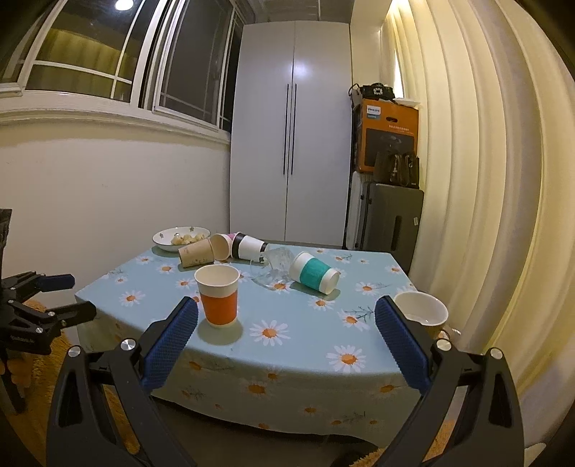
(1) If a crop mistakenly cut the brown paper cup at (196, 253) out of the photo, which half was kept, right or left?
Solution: right
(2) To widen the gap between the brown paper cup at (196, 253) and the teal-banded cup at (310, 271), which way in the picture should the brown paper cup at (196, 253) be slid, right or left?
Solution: left
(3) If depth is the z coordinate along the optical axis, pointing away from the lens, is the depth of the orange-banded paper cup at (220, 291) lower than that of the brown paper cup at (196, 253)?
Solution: yes
